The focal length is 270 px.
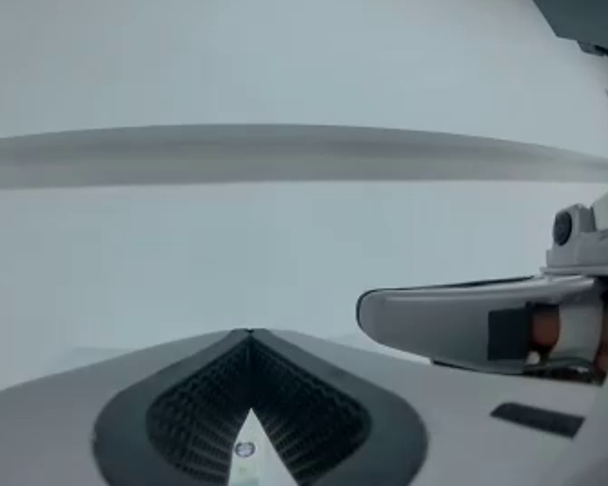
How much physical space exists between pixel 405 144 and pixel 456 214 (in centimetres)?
40.0

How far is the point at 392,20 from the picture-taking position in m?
0.983

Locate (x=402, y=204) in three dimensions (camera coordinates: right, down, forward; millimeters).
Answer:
(407, -153, 1124)

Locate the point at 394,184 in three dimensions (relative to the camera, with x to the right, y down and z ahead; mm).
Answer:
(379, -235, 1116)

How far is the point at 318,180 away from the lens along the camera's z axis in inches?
40.32

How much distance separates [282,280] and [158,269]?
433 mm

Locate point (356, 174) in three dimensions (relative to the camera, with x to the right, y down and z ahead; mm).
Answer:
(213, -264, 1069)

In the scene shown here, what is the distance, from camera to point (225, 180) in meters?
0.924

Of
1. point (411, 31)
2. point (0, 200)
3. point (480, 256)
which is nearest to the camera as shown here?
point (0, 200)

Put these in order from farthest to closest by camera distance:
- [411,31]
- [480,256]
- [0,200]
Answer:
1. [480,256]
2. [411,31]
3. [0,200]

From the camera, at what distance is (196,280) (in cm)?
89.1

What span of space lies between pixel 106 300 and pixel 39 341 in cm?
33.6

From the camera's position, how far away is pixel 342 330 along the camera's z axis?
103.6 centimetres

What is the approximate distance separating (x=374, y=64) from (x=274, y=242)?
2.591 feet

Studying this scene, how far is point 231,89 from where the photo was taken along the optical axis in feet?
2.547

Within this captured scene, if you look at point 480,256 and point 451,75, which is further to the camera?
point 480,256

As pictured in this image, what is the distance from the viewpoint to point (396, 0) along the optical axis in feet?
3.290

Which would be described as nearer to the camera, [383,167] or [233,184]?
[233,184]

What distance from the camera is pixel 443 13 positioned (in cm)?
108.4

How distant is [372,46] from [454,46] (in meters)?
0.501

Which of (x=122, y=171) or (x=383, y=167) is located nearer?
(x=122, y=171)

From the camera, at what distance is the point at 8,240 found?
666 mm

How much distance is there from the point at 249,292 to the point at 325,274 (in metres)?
0.284
